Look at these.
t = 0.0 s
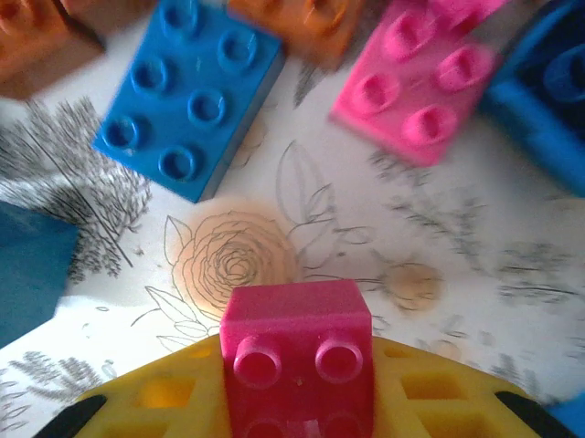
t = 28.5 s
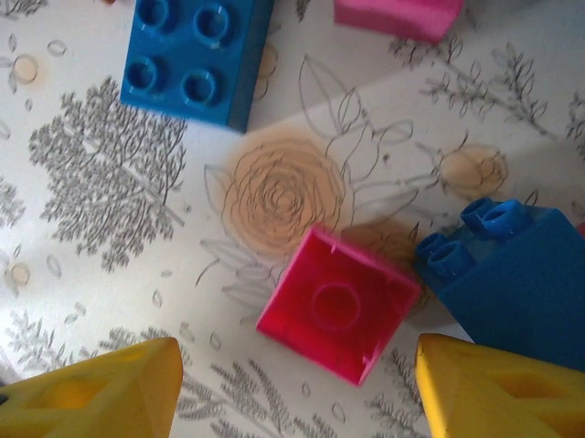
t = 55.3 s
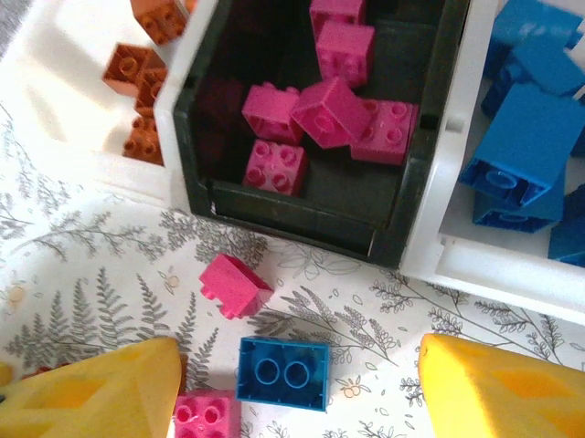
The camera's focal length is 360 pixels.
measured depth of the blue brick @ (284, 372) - 184 millimetres
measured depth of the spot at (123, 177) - 214 millimetres
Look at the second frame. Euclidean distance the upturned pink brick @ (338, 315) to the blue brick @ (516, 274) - 43 millimetres
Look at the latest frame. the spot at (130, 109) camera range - 273 millimetres
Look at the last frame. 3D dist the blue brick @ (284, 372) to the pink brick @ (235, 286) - 52 millimetres
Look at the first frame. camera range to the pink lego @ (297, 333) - 73 millimetres
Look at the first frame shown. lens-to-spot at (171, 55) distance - 90 millimetres
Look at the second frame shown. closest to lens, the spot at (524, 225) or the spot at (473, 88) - the spot at (524, 225)
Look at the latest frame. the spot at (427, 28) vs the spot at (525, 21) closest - the spot at (525, 21)
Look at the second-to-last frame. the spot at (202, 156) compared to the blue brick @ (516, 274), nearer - the blue brick @ (516, 274)
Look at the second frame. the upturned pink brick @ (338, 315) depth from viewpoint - 94 millimetres
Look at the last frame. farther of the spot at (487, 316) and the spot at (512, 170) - the spot at (487, 316)
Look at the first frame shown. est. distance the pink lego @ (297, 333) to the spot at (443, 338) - 70 millimetres
